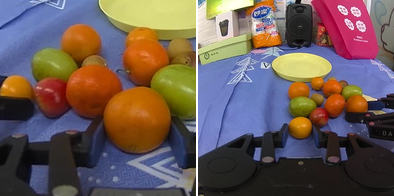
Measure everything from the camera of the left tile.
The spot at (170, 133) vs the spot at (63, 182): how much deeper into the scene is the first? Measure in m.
Around 0.06 m, I think.
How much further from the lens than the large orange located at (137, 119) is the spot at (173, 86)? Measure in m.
The spot at (173, 86) sits 0.03 m further back.
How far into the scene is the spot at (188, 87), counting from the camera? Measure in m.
Roughly 0.15 m from the viewpoint.
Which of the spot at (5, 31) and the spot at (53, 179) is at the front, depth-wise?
The spot at (53, 179) is nearer.
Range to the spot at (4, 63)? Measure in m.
Roughly 0.26 m from the viewpoint.
